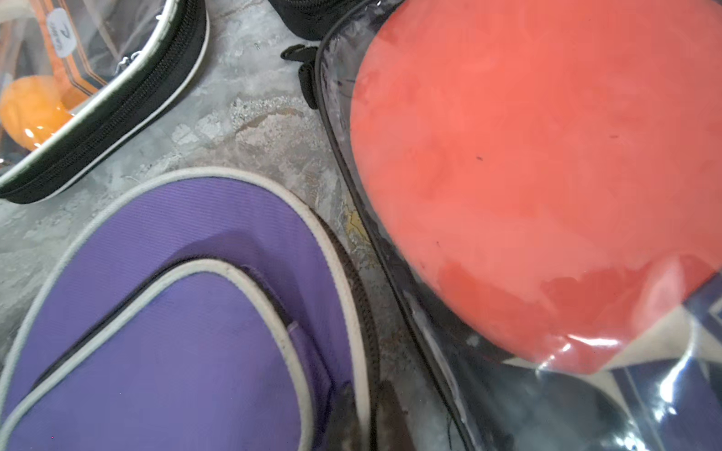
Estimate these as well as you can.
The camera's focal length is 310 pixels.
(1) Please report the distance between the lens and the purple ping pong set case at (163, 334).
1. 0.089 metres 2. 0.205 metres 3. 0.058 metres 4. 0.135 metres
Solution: 4
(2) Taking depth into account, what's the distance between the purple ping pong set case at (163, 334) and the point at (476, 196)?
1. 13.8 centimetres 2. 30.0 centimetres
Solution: 1
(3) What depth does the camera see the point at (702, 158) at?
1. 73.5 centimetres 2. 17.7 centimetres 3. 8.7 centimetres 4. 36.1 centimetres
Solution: 3
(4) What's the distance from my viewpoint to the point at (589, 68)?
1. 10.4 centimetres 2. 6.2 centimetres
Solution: 1
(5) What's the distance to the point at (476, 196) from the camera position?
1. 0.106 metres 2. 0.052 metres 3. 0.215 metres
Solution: 1
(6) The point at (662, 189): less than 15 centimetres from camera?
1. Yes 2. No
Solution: 1
